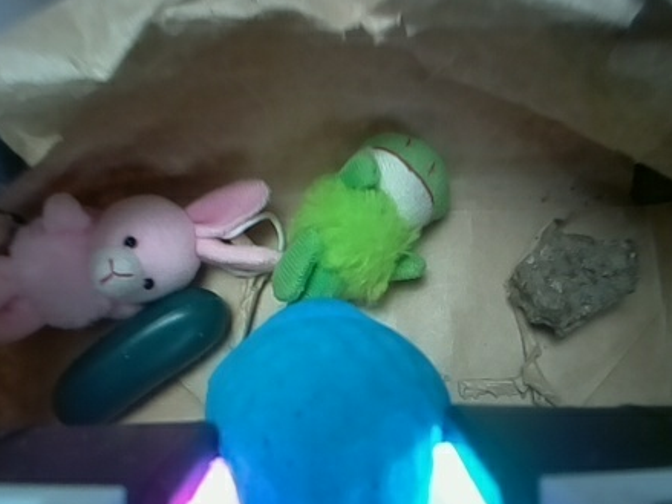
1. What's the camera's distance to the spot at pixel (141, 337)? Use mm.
The depth is 167 millimeters.
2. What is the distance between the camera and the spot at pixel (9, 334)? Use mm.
Roughly 164 millimeters.
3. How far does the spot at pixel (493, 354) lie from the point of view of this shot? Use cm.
Depth: 17.9 centimeters.
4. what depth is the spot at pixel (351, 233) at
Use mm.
Maybe 159 millimeters.
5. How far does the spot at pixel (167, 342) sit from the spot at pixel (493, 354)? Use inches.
Roughly 4.5 inches in a straight line.
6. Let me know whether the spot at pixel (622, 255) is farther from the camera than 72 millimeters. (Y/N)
Y
